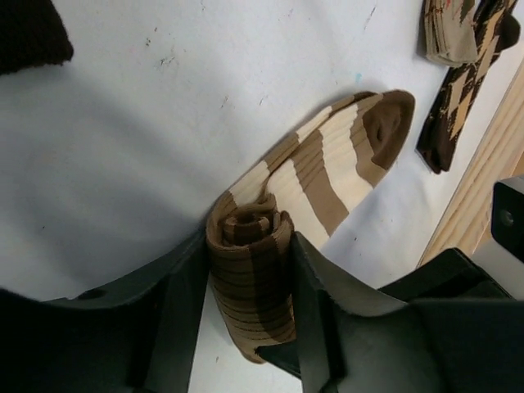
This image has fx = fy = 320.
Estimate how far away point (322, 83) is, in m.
0.175
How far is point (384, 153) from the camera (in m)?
0.220
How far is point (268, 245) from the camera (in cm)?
13.2
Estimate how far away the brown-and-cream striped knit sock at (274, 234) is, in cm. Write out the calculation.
Actual size ≈ 14.3 cm
Edges: (226, 321), (353, 96)
Size in the image = sqrt((353 - 226)^2 + (321 - 96)^2) = 258 px
Distance = focal length * actual size / size in the image = 320 * 14.3 / 258 = 17.7 cm
